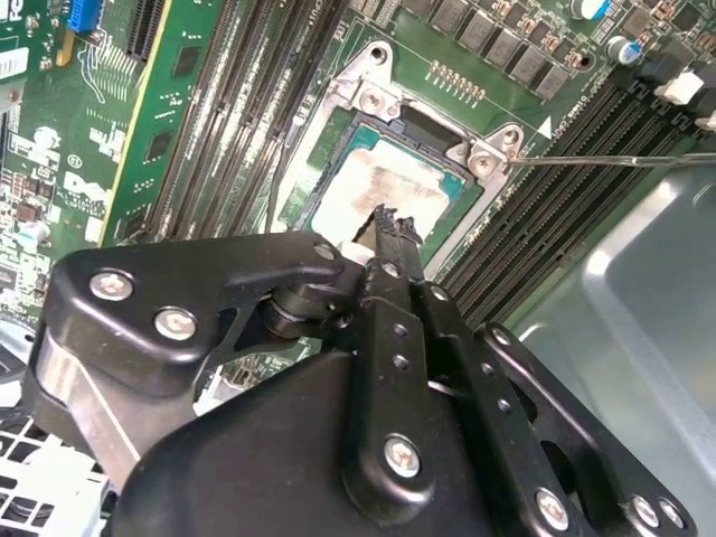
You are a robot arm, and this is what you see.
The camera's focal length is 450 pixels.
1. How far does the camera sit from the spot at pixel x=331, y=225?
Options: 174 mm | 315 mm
174 mm
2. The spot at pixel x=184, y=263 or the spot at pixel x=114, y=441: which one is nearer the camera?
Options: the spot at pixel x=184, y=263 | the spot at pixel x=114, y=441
the spot at pixel x=114, y=441
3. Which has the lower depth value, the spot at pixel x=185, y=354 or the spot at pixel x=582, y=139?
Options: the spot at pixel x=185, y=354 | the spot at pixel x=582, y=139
the spot at pixel x=185, y=354
